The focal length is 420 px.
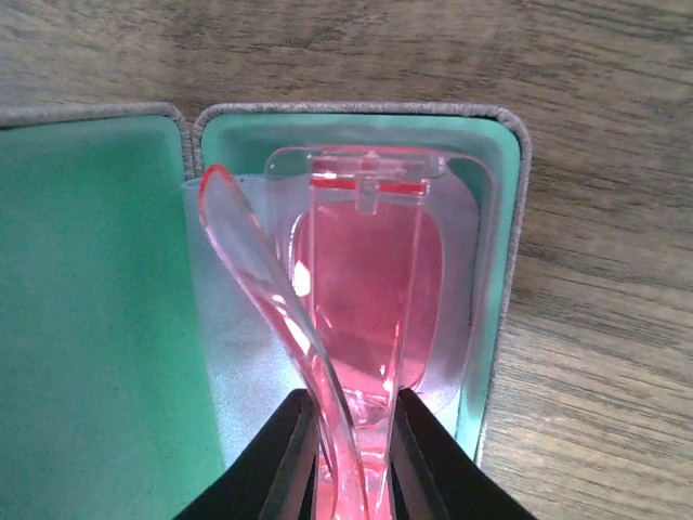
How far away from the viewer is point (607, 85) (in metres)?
0.079

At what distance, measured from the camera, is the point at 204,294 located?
0.099m

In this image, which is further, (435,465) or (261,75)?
(261,75)

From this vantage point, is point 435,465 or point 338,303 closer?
point 435,465

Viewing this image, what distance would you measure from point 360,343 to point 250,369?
3.0 cm

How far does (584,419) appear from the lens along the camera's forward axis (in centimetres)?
10.7

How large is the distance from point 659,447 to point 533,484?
3.3cm

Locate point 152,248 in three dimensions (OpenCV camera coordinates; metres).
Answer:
(-0.038, -0.002, 0.083)

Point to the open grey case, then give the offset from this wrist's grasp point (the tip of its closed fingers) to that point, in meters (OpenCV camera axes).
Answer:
(507, 195), offset (0.031, -0.047, -0.011)

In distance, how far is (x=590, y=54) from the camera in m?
0.078

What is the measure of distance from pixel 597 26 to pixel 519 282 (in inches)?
2.08

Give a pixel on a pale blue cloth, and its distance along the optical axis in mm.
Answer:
(233, 358), 105 mm

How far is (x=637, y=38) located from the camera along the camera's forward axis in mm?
76

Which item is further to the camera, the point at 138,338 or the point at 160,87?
the point at 160,87

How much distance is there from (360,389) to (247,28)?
87 millimetres

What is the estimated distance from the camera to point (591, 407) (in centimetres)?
10.5

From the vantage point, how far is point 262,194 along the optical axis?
89 mm

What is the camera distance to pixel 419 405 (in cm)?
8.1

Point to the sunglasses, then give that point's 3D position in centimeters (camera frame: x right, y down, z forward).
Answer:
(363, 271), at (0.4, 0.2, 9.1)

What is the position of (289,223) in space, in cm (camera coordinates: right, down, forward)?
(-1.2, -0.8, 9.0)
